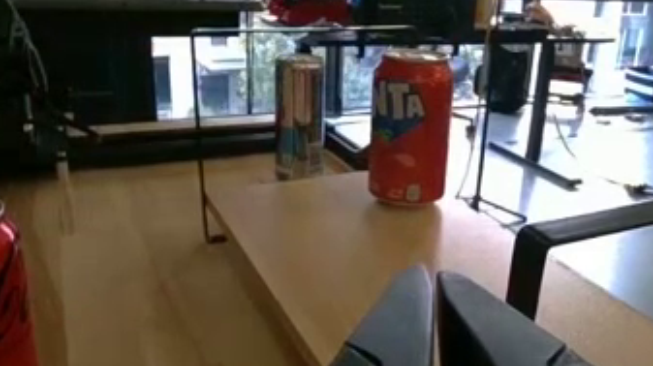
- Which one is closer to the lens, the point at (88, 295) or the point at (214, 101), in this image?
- The point at (88, 295).
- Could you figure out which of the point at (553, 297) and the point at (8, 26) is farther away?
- The point at (8, 26).
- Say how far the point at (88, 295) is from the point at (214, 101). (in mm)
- 3248 mm.
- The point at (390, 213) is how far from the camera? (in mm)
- 522 mm.
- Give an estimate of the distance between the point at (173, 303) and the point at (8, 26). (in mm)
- 347 mm.
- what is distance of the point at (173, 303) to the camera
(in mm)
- 470 mm.
